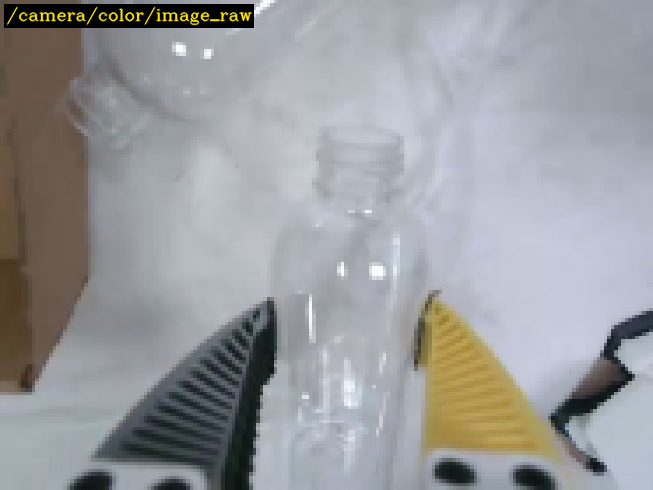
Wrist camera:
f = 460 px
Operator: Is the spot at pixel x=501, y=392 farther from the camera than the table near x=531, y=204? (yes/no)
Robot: no
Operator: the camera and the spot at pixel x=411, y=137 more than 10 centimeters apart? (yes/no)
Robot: yes
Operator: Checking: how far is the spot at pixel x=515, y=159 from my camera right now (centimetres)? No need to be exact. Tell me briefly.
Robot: Its depth is about 17 centimeters.
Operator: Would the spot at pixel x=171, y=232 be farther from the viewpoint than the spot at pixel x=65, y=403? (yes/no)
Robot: no
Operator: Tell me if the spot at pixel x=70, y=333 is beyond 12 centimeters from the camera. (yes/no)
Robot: yes
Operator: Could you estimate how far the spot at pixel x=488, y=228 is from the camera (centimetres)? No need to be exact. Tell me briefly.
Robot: Roughly 18 centimeters.
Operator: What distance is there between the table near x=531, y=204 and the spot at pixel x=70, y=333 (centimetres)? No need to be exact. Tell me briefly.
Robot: Just about 18 centimeters.
